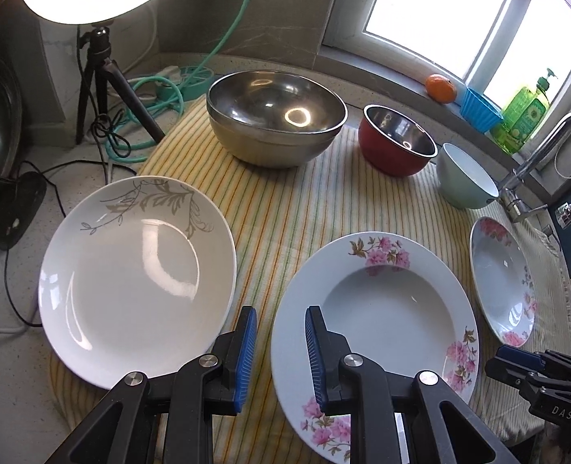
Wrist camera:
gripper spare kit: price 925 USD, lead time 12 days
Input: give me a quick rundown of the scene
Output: Several plates and bowls are spread out on a striped mat on a counter, near a window and a tap. A black tripod and some cables sit off to the left, and a green bottle stands on the ledge at upper right. Black gripper fingers poke in from the bottom.
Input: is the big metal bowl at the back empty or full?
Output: empty
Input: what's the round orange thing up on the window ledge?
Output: looks like an orange or similar fruit
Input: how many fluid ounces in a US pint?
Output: 16 fl oz
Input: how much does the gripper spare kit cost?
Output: The gripper spare kit costs 925 USD.
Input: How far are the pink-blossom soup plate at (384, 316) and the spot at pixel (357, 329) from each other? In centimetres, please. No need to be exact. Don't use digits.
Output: Three centimetres
